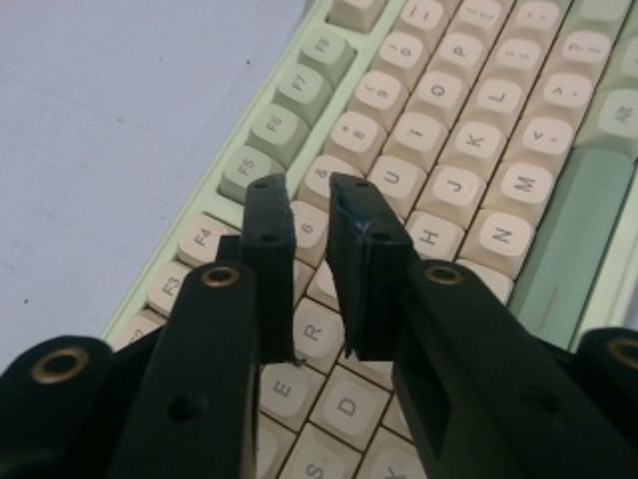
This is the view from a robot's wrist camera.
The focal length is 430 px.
The distance of the surface at (495, 206) from the surface at (533, 100) is about 1.7 in.
The distance of the surface at (190, 128) from the surface at (609, 124) is about 6.6 in.
The distance of the surface at (174, 54) from the surface at (495, 362) is about 9.0 in.
The camera's distance to the surface at (533, 100) comes out to 6.0 in.
In camera coordinates, the surface at (495, 206) has a depth of 5.5 in.
The nearer to the camera, of the surface at (174, 54) and the surface at (609, 124), is the surface at (609, 124).
Of the surface at (495, 362) and the surface at (190, 128), nearest the camera position is the surface at (495, 362).
